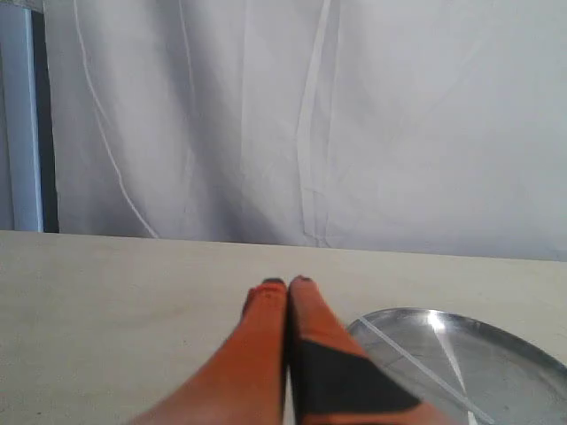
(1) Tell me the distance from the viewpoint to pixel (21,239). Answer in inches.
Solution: That's 24.6 in.
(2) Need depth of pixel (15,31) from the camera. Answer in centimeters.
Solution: Looks like 64.2 cm.
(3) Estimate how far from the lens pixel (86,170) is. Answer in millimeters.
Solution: Its depth is about 711 mm.
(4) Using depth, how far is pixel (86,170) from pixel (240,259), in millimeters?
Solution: It comes to 293 mm.
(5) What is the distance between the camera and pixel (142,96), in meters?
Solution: Depth: 0.686 m.
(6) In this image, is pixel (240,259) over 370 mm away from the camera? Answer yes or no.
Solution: Yes
